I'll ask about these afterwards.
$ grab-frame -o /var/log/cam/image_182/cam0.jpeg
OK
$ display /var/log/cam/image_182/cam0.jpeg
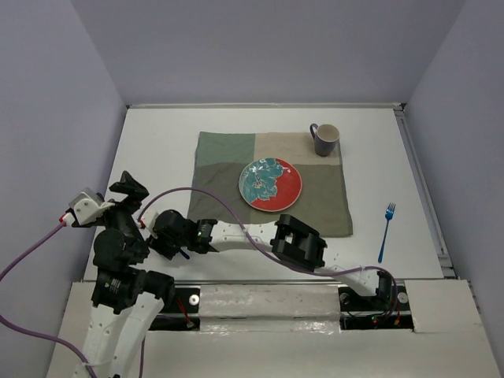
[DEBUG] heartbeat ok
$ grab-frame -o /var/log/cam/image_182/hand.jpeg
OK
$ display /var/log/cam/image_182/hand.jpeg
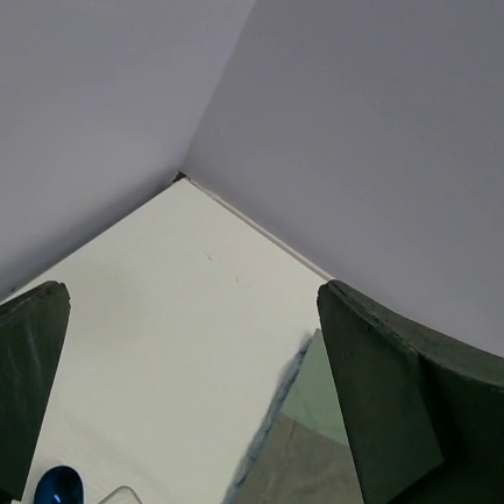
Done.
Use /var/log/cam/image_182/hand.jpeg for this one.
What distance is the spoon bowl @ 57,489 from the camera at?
35.3 centimeters
